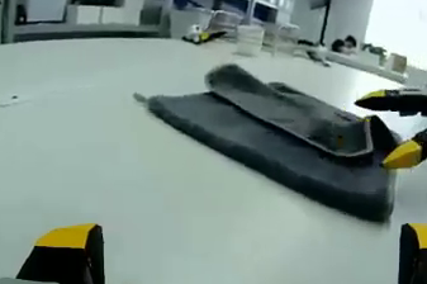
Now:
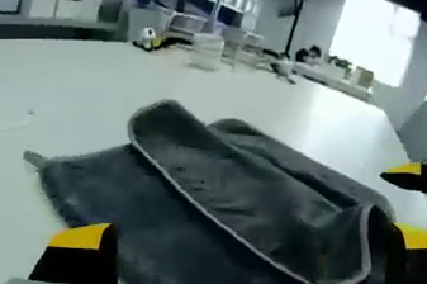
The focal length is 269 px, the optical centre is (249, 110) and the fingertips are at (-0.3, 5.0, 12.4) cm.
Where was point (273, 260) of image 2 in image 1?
[308, 140]
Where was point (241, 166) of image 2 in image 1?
[286, 101]
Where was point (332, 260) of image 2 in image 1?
[346, 142]
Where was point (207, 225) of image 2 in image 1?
[266, 125]
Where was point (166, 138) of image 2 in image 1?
[232, 87]
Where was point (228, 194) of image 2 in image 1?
[278, 112]
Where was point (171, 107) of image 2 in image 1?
[234, 68]
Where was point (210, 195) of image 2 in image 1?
[266, 112]
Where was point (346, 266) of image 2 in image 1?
[356, 146]
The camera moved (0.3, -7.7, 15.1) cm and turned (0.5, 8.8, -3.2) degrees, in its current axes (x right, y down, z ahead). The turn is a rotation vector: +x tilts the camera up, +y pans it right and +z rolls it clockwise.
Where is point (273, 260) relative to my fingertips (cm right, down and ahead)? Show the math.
Same point in image 1: (308, 140)
Lens distortion: too large to triangulate
Depth: about 19.7 cm
Right of the camera: about 1.9 cm
Down from the camera: about 12.4 cm
Offset = (right, down, depth) - fingertips = (1.9, 12.4, 19.7) - (-0.3, 5.0, 12.4) = (2.2, 7.4, 7.3) cm
Is that point where the fingertips would close? no
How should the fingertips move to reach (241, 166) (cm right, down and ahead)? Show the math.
Same point in image 1: (286, 101)
Lens distortion: small
Without the rotation = (286, 101) rotated by (-0.5, -8.8, 3.2) degrees = (245, 104)
Shift in y = 104 - 166 = -62 px
Pixels from centre = 104 - 110 = -6 px
Depth = (focal length * move down - pixels from centre * move ahead) / shift = (269 * (-7.7) - (-6) * 15.1) / (-62) = (-2071.3 - (-90.6)) / (-62) = -1980.7 / (-62) = 31.9 cm
Right of the camera: about -1.0 cm
Down from the camera: about 6.8 cm
Offset = (right, down, depth) - fingertips = (-1.0, 6.8, 31.9) - (-0.3, 5.0, 12.4) = (-0.7, 1.8, 19.5) cm
Is that point where the fingertips would close? no
